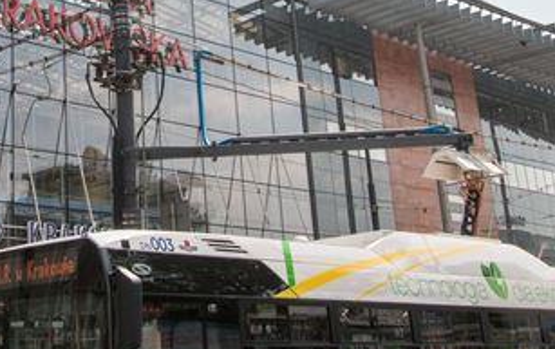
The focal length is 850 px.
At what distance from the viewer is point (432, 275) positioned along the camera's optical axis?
9733mm

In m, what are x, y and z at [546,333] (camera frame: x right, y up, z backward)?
(3.46, -2.04, -10.78)

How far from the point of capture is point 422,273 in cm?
963

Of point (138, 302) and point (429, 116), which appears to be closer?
point (138, 302)

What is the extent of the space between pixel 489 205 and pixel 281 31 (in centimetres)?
1289

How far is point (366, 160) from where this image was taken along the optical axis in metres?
36.5

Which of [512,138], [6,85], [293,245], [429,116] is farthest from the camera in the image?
[512,138]

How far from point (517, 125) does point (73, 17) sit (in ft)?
83.3

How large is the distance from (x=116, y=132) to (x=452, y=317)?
5.12 meters

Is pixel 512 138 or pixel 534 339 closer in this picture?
pixel 534 339

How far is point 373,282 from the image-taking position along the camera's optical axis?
8924 mm

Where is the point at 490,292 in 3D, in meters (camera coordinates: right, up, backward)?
(2.61, -1.44, -10.30)

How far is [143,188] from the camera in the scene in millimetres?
25638

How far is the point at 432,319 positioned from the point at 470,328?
695 mm

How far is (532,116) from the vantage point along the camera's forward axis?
46.2 meters

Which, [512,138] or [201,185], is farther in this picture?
[512,138]

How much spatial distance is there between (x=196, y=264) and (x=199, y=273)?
0.09m

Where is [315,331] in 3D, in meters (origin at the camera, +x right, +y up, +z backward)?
(0.37, -1.52, -8.13)

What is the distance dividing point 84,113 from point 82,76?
1.32m

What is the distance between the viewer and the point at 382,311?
8.81m

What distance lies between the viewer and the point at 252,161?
3301cm

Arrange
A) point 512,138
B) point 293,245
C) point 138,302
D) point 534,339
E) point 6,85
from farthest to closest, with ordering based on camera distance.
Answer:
point 512,138 → point 6,85 → point 534,339 → point 293,245 → point 138,302

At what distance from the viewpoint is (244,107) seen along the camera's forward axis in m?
33.8
